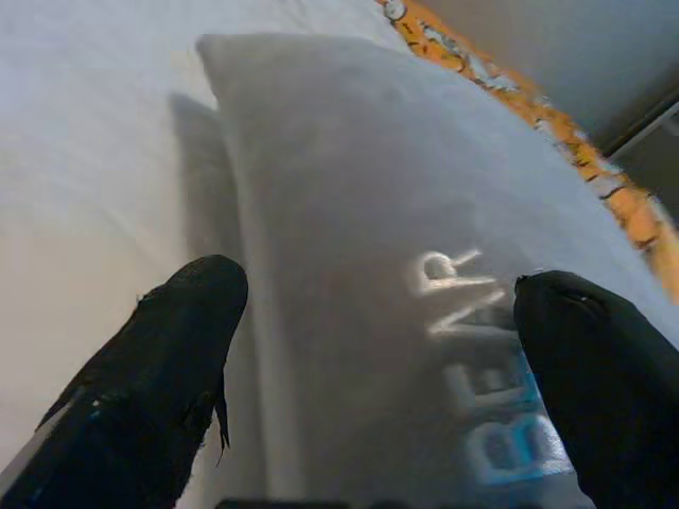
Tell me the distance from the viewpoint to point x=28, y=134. Roughly 219 mm.
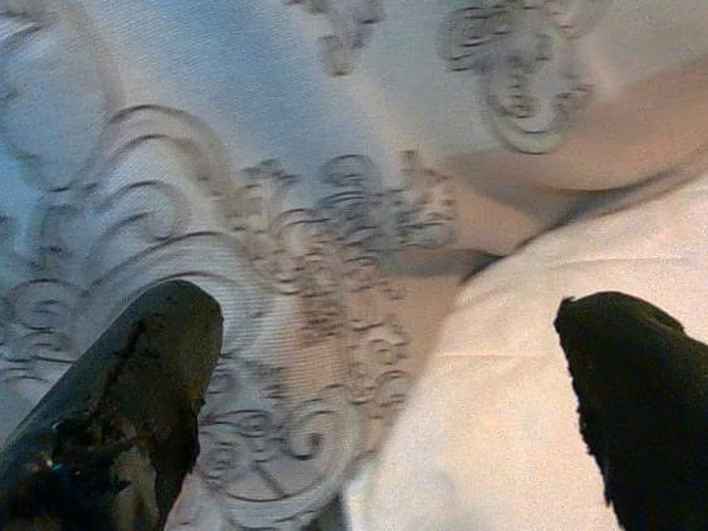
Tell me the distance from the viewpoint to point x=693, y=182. Roughly 409 mm.
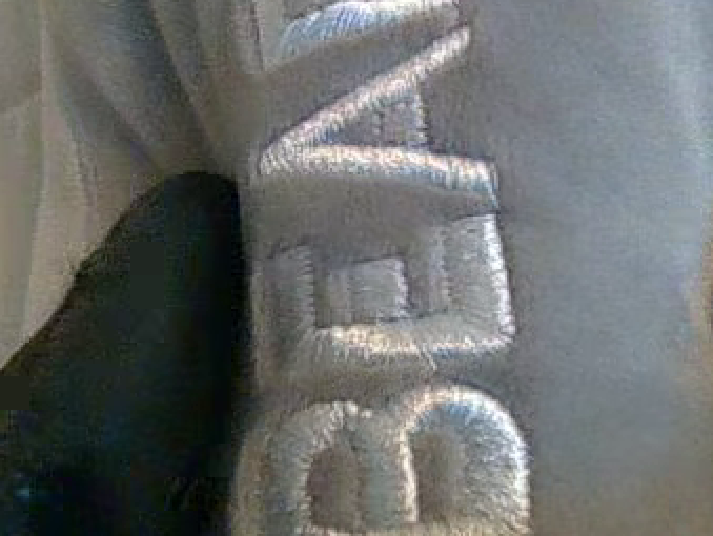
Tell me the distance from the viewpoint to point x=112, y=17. Roughly 99 mm.
